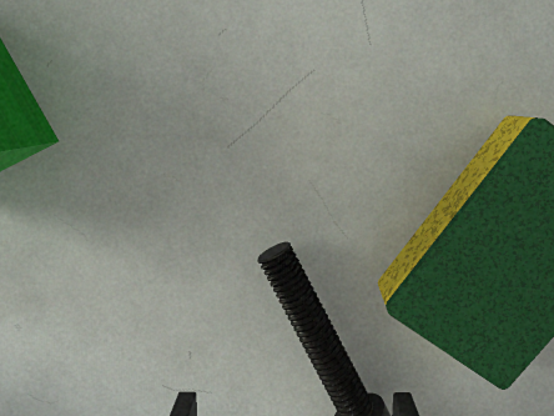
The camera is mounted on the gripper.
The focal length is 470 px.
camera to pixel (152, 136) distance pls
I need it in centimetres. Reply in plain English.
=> The z-distance from the camera to pixel (152, 136) is 20.0 cm.
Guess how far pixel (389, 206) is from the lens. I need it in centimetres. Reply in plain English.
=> The camera sees pixel (389, 206) at a depth of 19.9 cm.
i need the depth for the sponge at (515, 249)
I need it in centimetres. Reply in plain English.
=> The camera sees the sponge at (515, 249) at a depth of 17.0 cm.
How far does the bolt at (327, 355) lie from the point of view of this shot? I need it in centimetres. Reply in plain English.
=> The depth of the bolt at (327, 355) is 19.6 cm.
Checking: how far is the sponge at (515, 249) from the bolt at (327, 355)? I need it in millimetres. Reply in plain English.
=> The segment joining the sponge at (515, 249) and the bolt at (327, 355) has a length of 86 mm.
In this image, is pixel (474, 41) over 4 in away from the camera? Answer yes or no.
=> Yes.
